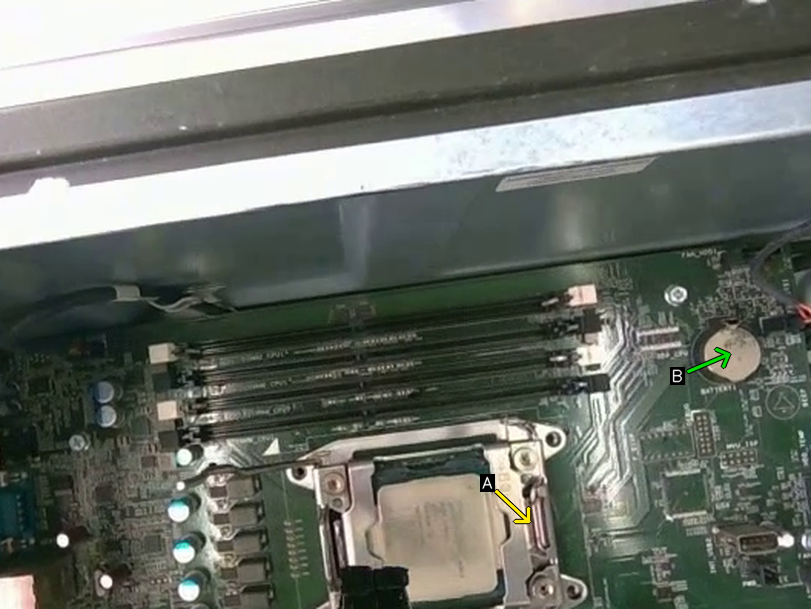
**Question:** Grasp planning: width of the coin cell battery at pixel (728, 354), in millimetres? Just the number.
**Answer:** 21

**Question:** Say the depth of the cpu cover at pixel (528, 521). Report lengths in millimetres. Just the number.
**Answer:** 216

